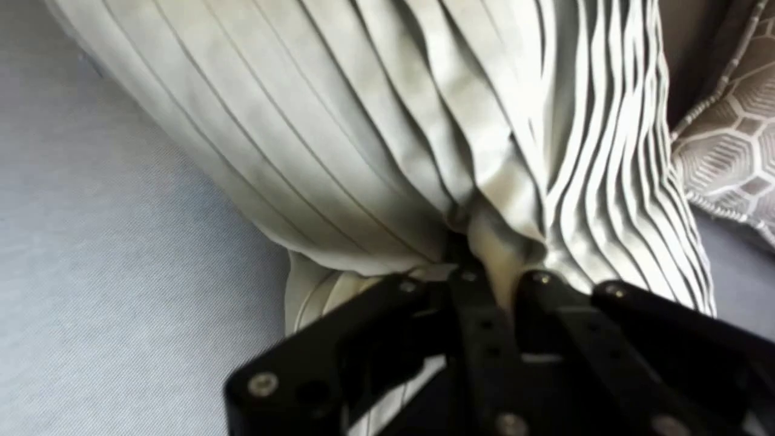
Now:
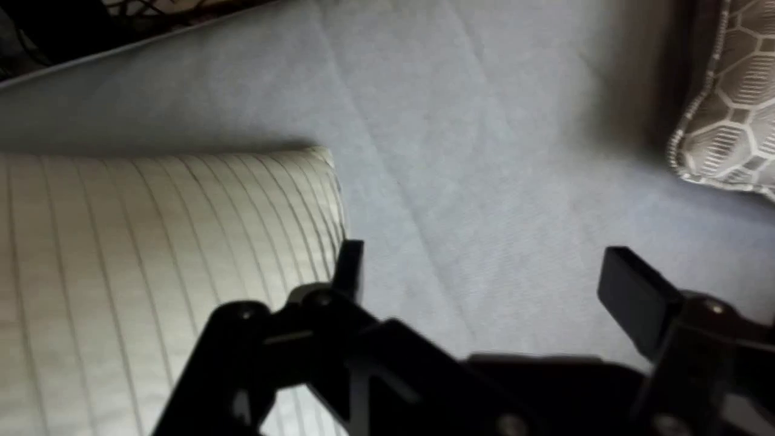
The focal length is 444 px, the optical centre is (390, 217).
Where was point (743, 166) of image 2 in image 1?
[741, 187]
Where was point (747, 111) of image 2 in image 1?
[758, 123]
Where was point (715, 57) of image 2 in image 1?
[734, 62]
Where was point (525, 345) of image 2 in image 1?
hidden
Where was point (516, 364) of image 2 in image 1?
on the gripper
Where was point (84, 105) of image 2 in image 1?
out of view
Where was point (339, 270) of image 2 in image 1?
on the gripper
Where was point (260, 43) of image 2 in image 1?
out of view
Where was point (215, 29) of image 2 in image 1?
out of view
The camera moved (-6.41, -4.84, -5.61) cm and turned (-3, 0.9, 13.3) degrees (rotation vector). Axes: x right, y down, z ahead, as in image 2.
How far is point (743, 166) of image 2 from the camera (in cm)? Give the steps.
Match in image 1: (741, 187)
Lens distortion: small
Without the rotation = (741, 187) rotated by (3, -0.9, -13.3) degrees = (714, 85)
Disparity in y = 85 - 166 = -81 px
Pixels from centre = 85 - 217 = -132 px
Depth = (focal length × move down - pixels from centre × move ahead) / disparity = (444 × (-4.84) - (-132) × (-5.61)) / (-81) = (-2148.96 - 740.52) / (-81) = -2889.48 / (-81) = 35.7 cm
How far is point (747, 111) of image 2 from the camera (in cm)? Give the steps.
Match in image 1: (758, 123)
Lens distortion: small
Without the rotation = (758, 123) rotated by (3, -0.9, -13.3) degrees = (719, 18)
Disparity in y = 18 - 111 = -93 px
Pixels from centre = 18 - 217 = -199 px
Depth = (focal length × move down - pixels from centre × move ahead) / disparity = (444 × (-4.84) - (-199) × (-5.61)) / (-93) = (-2148.96 - 1116.39) / (-93) = -3265.35 / (-93) = 35.1 cm
